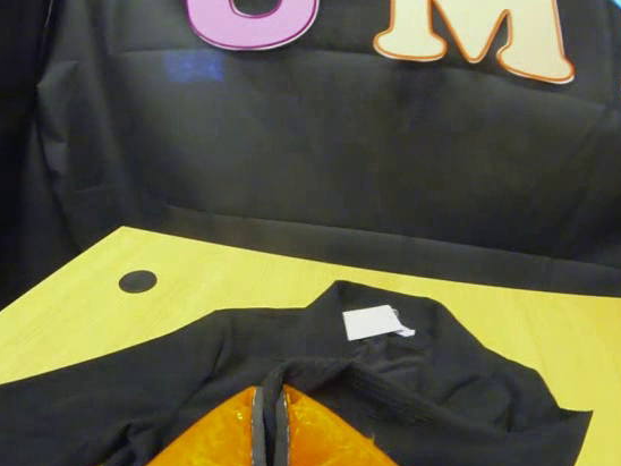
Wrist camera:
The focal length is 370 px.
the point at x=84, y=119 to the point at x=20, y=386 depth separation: 43 centimeters
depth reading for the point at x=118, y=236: 58 centimeters
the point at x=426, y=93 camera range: 57 centimeters
